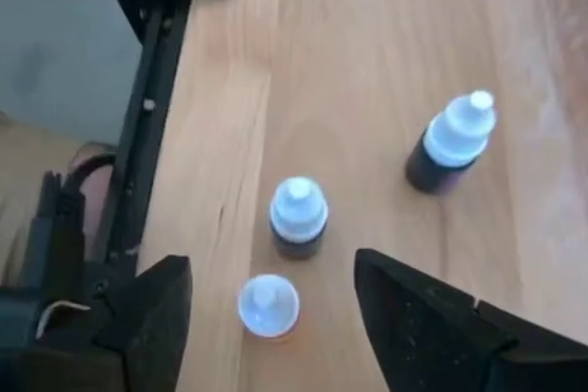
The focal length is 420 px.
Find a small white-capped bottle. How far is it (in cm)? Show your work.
Pixel: (268, 295)
Edge pixels: (239, 306), (299, 306)
Size in the image = 299 − 239 = 60 px
Actual size ≈ 1.7 cm
Distance from the camera = focal length × actual size / size in the image = 420 × 1.7 / 60 = 11.9 cm
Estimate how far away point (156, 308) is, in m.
0.07
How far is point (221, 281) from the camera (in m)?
0.15
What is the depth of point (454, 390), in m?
0.07
